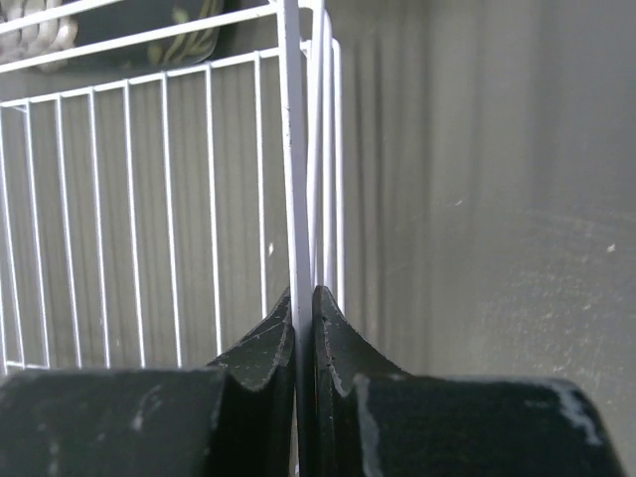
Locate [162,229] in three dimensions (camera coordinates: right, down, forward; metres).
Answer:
(-0.103, -0.008, 0.258)

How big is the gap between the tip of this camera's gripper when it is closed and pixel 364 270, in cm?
6.9

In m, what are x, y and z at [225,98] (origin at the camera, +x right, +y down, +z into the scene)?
(-0.055, -0.085, 0.231)

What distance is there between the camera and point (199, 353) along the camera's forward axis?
10.17 inches

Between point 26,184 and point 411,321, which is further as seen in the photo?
point 26,184

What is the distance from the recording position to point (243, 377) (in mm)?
68

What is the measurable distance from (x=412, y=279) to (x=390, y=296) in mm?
15

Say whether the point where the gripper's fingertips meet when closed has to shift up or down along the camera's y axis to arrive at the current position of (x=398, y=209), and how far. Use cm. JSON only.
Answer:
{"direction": "up", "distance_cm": 3.7}

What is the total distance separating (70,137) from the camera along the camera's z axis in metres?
0.28

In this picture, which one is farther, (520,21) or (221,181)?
(221,181)

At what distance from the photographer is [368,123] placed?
20.3 centimetres

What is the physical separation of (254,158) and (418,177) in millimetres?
95

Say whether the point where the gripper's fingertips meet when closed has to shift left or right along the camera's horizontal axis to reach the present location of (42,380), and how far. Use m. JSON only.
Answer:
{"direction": "left", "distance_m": 0.020}

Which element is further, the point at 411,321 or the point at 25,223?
the point at 25,223

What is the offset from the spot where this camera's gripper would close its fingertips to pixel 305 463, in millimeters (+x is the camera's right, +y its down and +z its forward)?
(0, 43, -39)

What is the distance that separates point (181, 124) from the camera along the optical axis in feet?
0.80

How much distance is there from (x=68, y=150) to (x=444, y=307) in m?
0.28

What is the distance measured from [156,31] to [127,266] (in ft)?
0.50

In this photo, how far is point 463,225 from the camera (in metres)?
0.19

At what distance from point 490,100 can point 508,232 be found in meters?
0.06

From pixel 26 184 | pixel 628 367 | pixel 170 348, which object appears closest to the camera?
pixel 628 367

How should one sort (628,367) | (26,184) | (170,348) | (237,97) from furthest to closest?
(26,184) → (170,348) → (237,97) → (628,367)

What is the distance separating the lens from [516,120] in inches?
7.02

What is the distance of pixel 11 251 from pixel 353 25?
31.4 cm

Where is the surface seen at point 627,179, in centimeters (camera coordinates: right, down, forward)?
(13.3, -2.7, 16.6)

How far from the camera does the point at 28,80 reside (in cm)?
28.7

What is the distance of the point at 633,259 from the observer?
0.17 meters
